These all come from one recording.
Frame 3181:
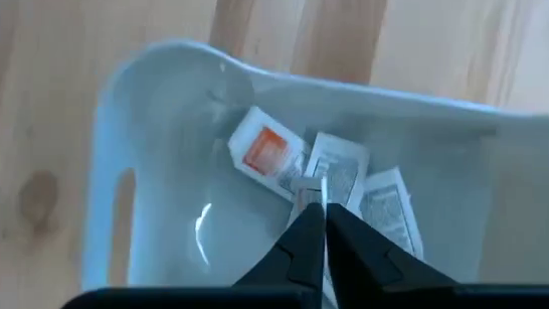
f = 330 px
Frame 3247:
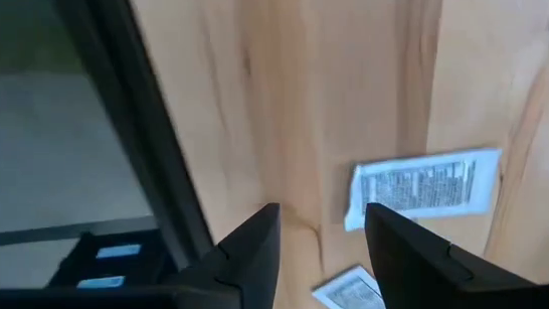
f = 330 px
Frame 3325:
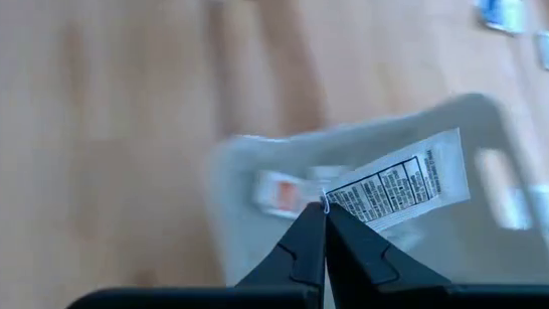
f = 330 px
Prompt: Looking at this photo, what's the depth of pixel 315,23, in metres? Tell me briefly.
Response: 0.290 m.

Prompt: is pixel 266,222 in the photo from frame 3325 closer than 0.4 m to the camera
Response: yes

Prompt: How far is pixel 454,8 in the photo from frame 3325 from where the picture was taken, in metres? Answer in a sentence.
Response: The depth is 0.325 m.

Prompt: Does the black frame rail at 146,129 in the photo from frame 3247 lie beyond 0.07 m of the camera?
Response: yes

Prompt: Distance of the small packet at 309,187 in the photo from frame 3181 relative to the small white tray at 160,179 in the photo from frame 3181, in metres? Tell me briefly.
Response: 0.076 m or so.

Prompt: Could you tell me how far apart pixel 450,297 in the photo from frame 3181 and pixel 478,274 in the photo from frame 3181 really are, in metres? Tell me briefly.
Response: 0.193 m

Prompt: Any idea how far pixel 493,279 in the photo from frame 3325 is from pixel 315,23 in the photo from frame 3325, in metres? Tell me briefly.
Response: approx 0.272 m

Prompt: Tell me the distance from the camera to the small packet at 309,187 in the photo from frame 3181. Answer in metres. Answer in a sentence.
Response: I'd estimate 0.166 m.

